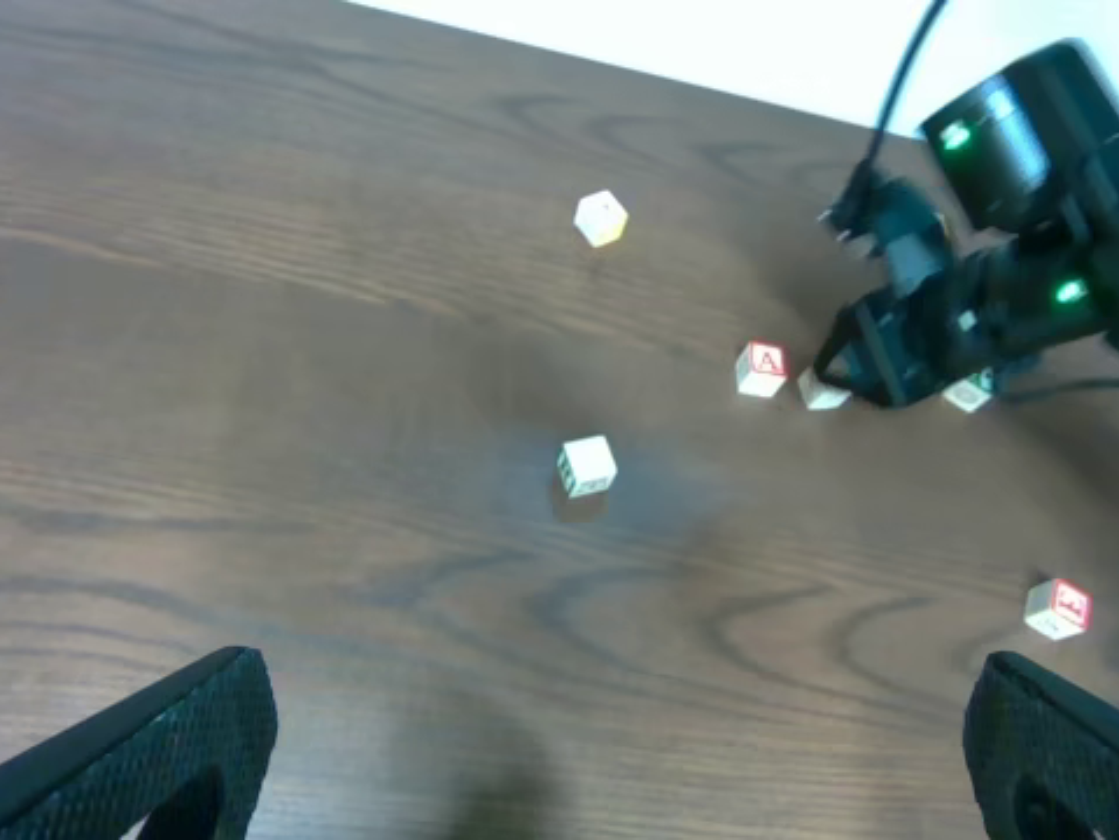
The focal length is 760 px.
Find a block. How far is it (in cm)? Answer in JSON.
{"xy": [1057, 610], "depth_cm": 55.1}
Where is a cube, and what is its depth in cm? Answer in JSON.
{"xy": [600, 220], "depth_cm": 62.6}
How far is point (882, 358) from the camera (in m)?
0.416
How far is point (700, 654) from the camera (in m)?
0.501
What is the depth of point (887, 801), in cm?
48.4
